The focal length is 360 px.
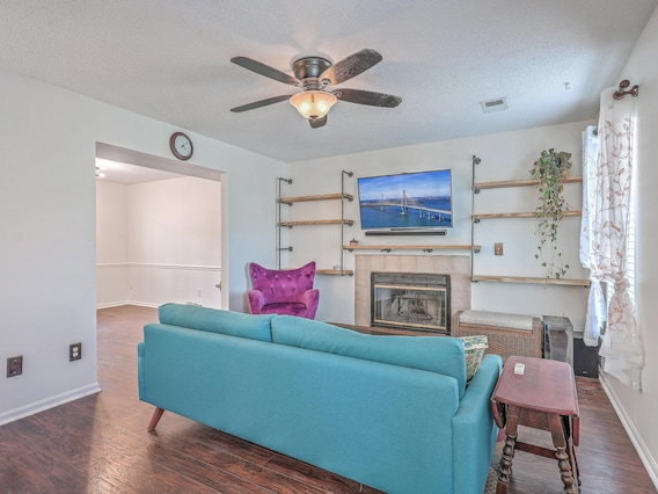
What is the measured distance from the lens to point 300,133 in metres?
4.00

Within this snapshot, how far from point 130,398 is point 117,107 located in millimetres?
2473

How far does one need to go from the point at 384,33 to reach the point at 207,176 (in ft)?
10.3

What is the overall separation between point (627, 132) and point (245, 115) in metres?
2.93

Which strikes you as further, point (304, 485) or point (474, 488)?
point (304, 485)

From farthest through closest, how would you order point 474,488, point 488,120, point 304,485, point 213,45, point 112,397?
point 488,120 → point 112,397 → point 213,45 → point 304,485 → point 474,488

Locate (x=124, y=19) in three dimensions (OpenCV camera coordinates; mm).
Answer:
(-1114, -1239, 1942)

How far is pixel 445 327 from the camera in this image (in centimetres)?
436

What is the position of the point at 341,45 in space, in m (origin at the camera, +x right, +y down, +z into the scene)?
(0.07, -1.24, 2.22)

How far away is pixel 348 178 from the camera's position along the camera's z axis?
5.01 m

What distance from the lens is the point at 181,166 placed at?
3.99 m

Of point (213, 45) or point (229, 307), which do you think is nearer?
point (213, 45)

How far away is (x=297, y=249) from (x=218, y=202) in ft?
5.92

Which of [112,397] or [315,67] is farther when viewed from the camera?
[112,397]

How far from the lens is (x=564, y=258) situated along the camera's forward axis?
3758mm

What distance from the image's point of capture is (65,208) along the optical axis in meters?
2.81

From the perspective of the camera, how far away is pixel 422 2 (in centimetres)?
183

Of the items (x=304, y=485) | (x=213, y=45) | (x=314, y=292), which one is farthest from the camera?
(x=314, y=292)

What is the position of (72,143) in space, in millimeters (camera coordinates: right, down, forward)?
(-2059, -831, 2854)

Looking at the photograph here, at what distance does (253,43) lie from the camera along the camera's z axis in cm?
219

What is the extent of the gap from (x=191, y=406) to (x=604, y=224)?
280 cm

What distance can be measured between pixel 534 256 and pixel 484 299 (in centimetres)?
70

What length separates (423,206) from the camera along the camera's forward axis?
4.33 meters
